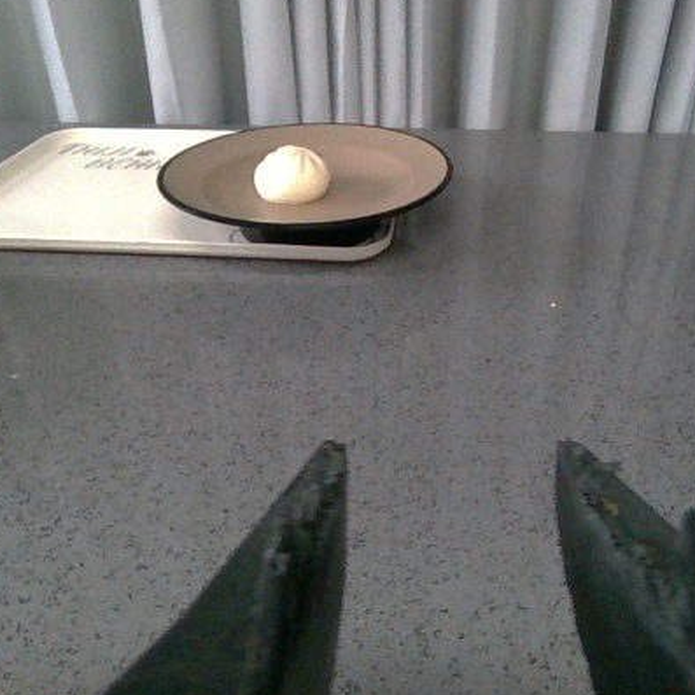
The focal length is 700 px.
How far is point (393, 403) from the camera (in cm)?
37.2
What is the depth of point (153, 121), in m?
0.86
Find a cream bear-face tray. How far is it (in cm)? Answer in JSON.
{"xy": [77, 191], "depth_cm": 62.6}
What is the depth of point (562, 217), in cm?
58.2
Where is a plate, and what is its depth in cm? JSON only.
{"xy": [386, 172], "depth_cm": 58.3}
